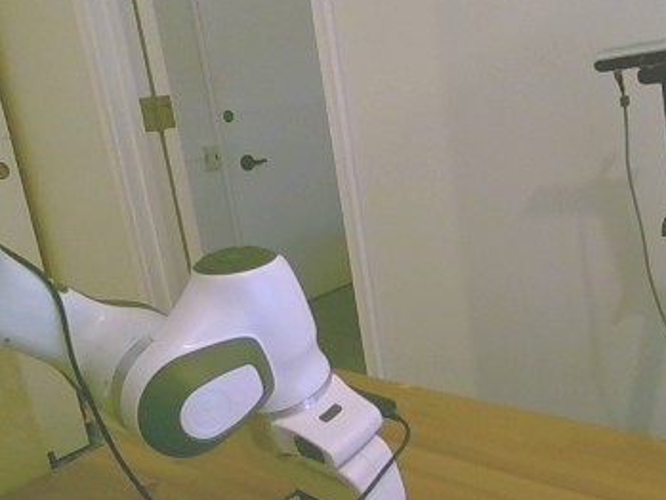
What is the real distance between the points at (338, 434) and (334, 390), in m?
0.05
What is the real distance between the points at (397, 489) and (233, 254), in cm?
24.5
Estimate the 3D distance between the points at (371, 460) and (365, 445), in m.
0.01
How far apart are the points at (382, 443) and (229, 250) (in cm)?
20.8
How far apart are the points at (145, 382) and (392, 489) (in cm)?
22.9
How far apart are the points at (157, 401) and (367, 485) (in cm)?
18.9
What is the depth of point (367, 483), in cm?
62.5
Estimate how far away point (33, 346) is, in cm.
59.0
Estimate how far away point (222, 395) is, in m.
0.57
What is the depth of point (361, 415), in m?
0.64
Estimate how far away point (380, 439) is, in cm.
64.4
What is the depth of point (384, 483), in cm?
63.7
